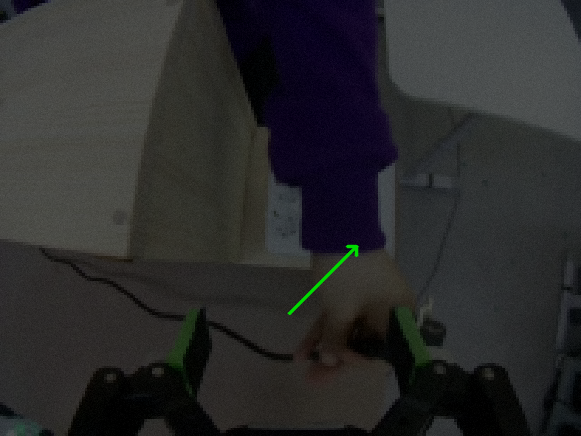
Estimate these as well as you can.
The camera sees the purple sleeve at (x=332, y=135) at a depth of 10 inches.
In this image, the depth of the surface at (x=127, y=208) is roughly 6 inches.
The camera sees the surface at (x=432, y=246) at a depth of 54 inches.
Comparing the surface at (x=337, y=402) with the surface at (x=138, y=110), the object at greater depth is the surface at (x=337, y=402).
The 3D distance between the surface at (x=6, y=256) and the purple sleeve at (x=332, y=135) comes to 27 inches.
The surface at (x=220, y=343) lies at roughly 19 inches from the camera.
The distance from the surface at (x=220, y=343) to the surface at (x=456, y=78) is 25 inches.
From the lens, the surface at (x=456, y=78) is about 21 inches away.
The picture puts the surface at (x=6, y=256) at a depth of 20 inches.
